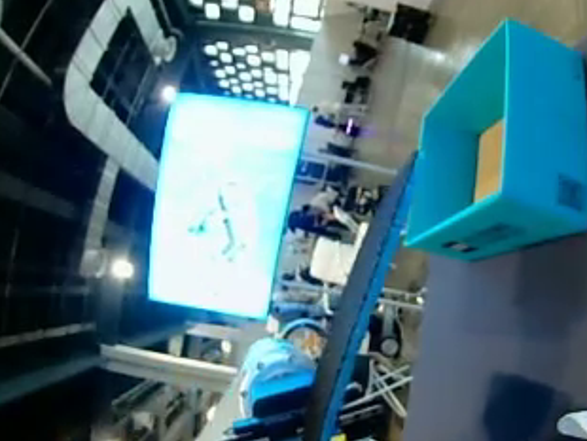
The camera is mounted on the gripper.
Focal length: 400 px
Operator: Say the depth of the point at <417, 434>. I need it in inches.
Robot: Maybe 31 inches.
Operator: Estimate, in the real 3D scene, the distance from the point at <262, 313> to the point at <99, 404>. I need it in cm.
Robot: Roughly 572 centimeters in a straight line.
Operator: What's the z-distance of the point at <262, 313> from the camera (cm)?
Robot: About 193 centimeters.
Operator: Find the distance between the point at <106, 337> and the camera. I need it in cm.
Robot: 607 centimeters, roughly.
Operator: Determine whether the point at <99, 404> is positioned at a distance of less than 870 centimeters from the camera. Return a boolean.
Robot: True
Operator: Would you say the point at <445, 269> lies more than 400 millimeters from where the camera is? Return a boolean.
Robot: True
